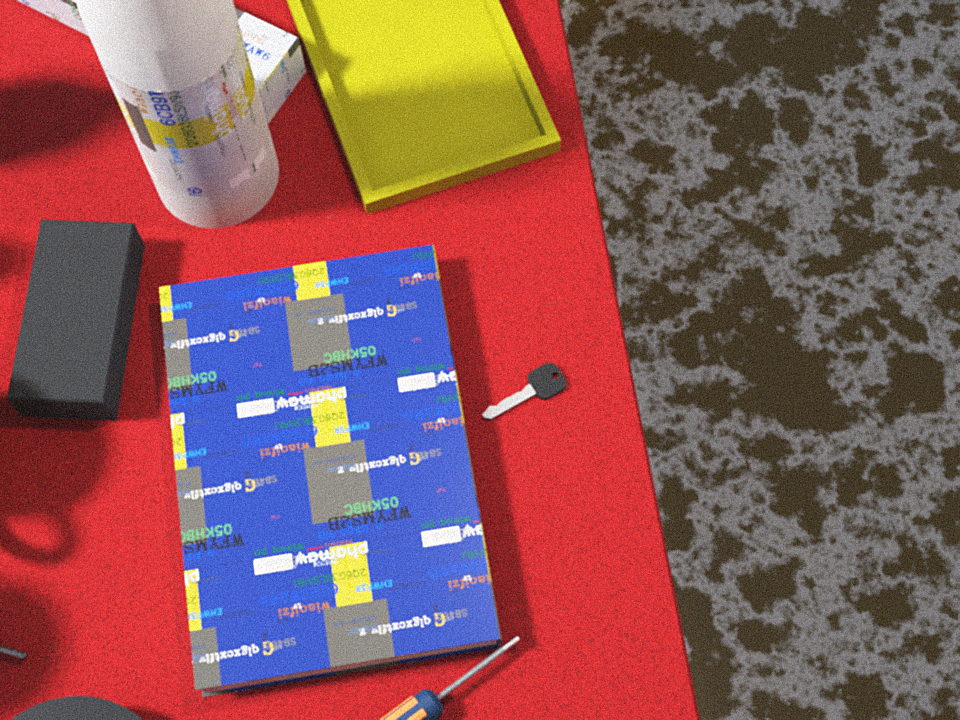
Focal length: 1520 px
Need depth of the key at (536, 387) from the camera. Answer in m.
0.880 meters
Determine whether pixel (77, 255) is positioned at a distance of less than 1.8 meters from the camera.
Yep
What's the distance from my viewpoint to the block at (77, 320), in m?
0.874 meters
Quick one: depth of the book at (323, 473), in m?
0.844 meters
Where along the depth axis is pixel (937, 67), counting from the camera, in m?
1.984 meters
Find the distance between pixel (469, 293) and the camera. Answer in m.
0.909 meters
What's the distance to pixel (455, 616) from the camera position, in m?
0.810 meters
